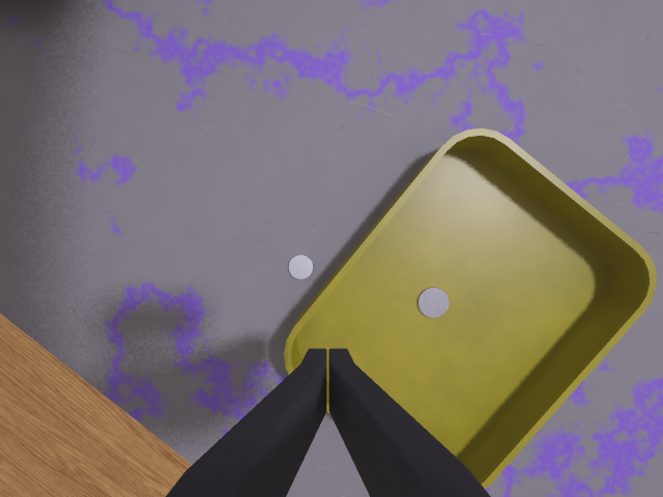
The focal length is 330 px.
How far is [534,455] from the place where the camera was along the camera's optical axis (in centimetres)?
26.7

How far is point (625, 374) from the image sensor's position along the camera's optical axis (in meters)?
0.26

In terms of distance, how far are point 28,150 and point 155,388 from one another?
219 mm

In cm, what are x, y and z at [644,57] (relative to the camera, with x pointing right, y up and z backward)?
(23.5, 14.4, -25.0)

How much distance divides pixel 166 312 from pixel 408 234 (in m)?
0.20

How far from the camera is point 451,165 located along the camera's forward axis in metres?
0.26

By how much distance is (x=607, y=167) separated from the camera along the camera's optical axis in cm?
25.5

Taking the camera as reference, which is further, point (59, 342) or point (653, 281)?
point (59, 342)

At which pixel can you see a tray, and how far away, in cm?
(501, 288), 25.9 cm

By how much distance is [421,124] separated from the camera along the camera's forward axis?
25.8 cm

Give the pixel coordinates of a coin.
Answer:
[300, 266]

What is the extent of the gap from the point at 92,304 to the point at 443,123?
31.7 centimetres

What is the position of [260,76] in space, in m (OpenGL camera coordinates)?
(-0.055, 0.135, -0.260)

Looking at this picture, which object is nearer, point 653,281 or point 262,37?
point 653,281

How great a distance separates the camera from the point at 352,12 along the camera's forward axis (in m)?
0.26

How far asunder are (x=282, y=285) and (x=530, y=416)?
20.5cm

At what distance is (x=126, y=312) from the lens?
0.27 m

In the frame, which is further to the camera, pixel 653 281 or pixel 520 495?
pixel 520 495

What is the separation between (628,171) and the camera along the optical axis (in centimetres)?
25.5
